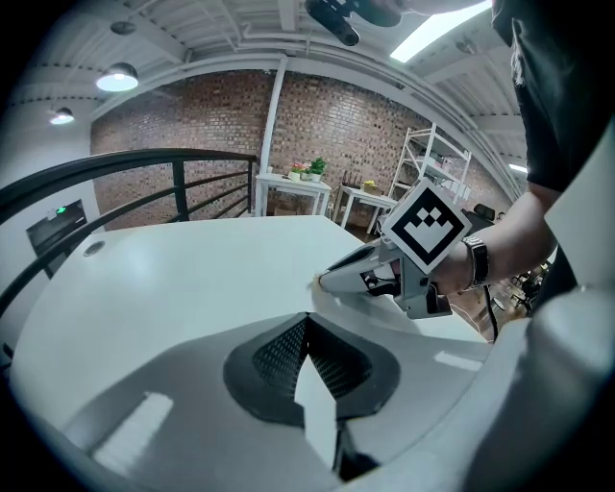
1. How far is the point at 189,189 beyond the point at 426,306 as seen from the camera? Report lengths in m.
Approximately 1.9 m
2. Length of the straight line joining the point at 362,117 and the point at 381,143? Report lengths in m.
Approximately 0.5 m
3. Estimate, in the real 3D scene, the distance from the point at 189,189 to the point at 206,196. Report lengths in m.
Approximately 0.4 m
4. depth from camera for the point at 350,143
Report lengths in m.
Approximately 1.9 m
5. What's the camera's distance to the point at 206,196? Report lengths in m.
Approximately 2.2 m
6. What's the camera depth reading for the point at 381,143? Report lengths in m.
Approximately 1.9 m
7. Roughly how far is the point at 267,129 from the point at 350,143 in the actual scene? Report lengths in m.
Approximately 1.2 m
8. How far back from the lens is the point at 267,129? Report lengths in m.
Approximately 1.7 m
